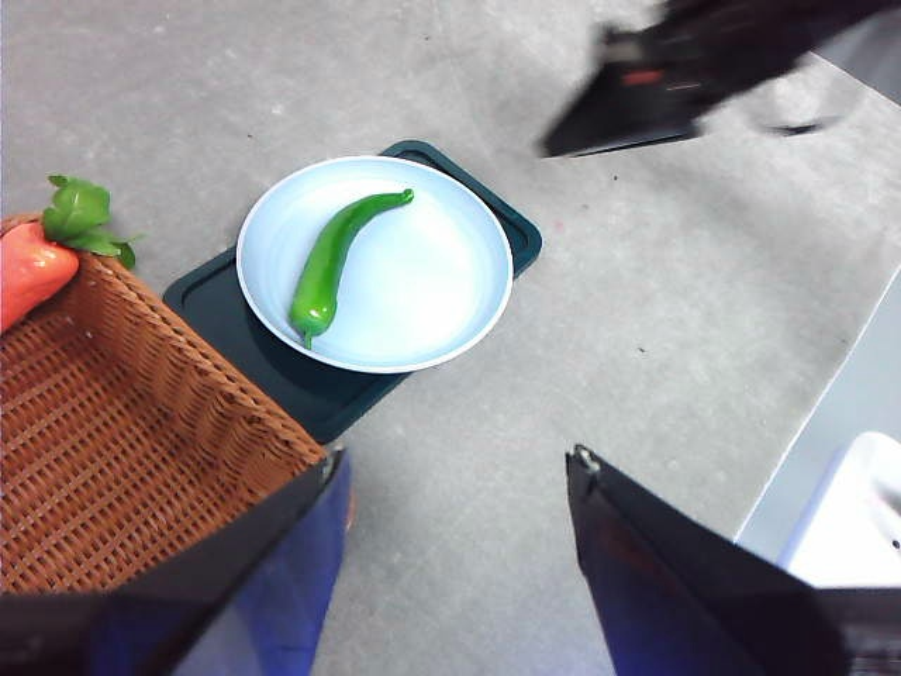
Q: How far is the plate seen at (x=423, y=296) from where the picture was taken?
A: 1677 mm B: 486 mm C: 903 mm
A: B
Q: Relative to the gripper, how far over to the left or right is the basket seen at (x=127, y=423)?
A: 203 mm right B: 203 mm left
A: B
Q: Approach-axis distance from fingertips to the basket seen at (x=127, y=423), please.
A: 508 mm B: 1107 mm C: 233 mm D: 107 mm
A: C
Q: does the gripper's pointing line pass within 40 mm of the plate seen at (x=423, y=296)
A: Yes B: No
A: B
